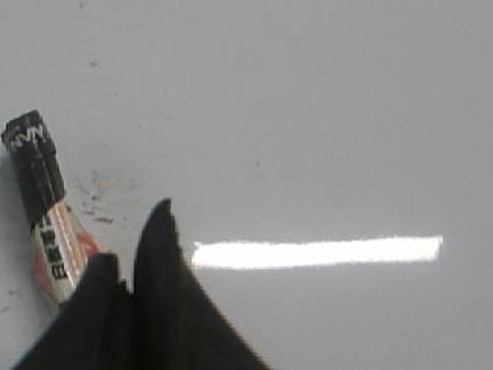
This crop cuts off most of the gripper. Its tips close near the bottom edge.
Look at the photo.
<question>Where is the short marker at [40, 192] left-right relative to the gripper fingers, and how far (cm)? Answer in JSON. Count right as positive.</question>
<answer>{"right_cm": -3.9}</answer>
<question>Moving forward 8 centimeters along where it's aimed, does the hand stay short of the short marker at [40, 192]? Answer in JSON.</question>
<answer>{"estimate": true}</answer>
